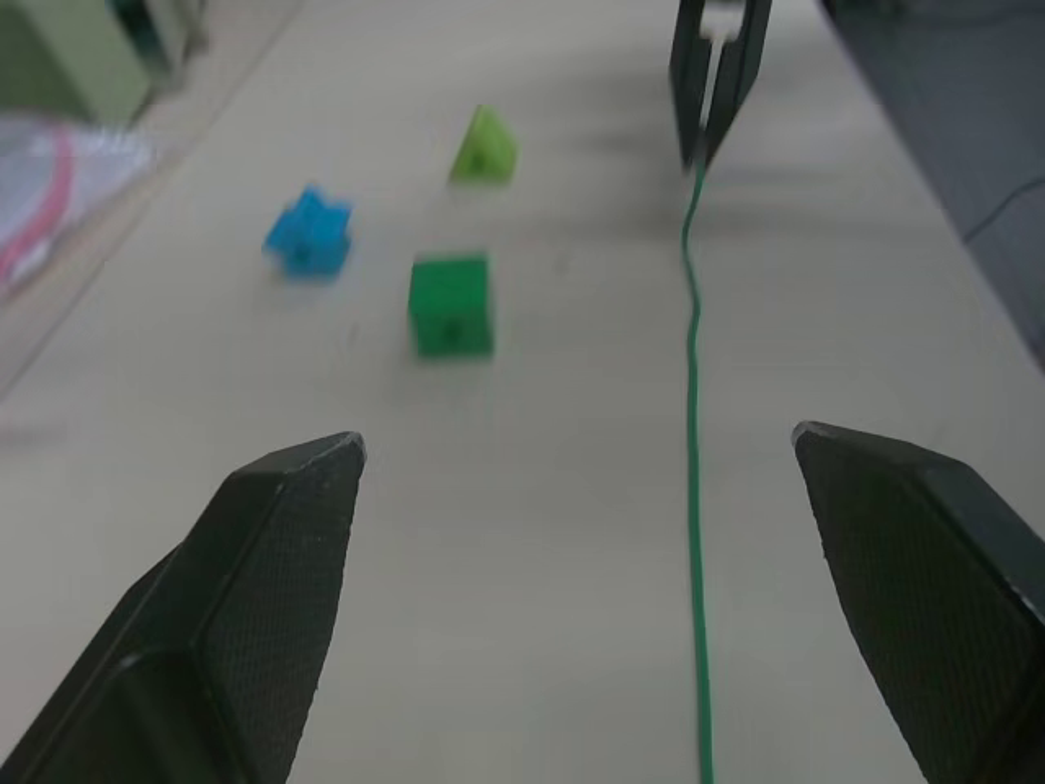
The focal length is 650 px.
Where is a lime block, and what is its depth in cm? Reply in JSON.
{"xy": [485, 147], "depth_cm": 31.7}
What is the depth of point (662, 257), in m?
0.267
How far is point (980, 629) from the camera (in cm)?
6.1
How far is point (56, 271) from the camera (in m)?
0.322
